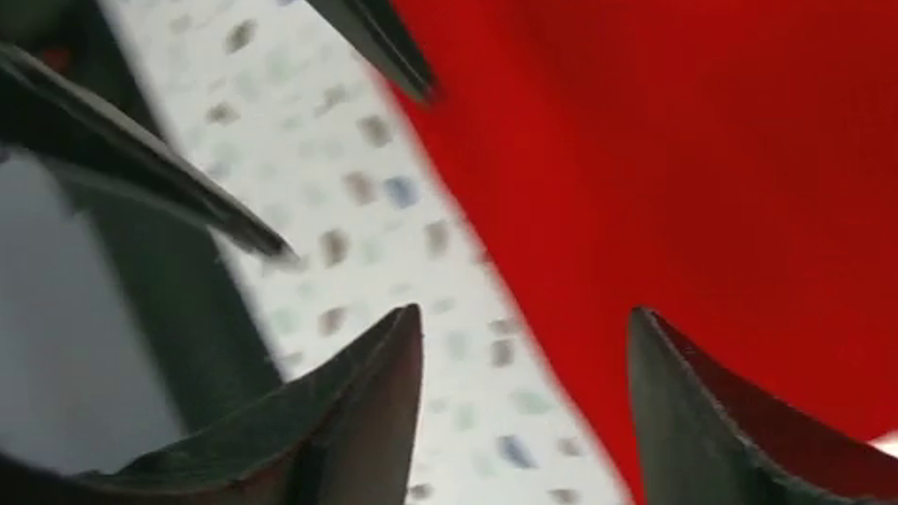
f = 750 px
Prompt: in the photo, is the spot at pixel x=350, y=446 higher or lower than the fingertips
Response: lower

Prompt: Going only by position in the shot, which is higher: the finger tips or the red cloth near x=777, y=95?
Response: the red cloth near x=777, y=95

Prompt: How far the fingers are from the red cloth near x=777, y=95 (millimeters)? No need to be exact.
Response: about 150 millimeters

